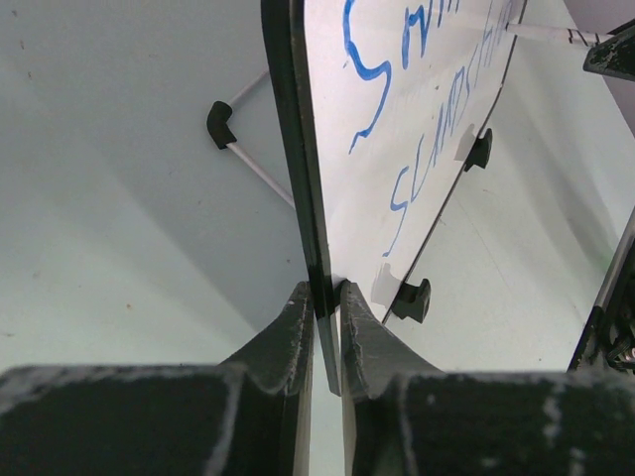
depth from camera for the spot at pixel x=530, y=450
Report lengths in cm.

3.0 cm

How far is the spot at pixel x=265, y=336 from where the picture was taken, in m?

0.094 m

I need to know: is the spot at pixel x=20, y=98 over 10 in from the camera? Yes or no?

No

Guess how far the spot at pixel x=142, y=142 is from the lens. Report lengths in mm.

215 mm

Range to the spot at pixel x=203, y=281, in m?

0.215 m

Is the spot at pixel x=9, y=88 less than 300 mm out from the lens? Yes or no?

Yes

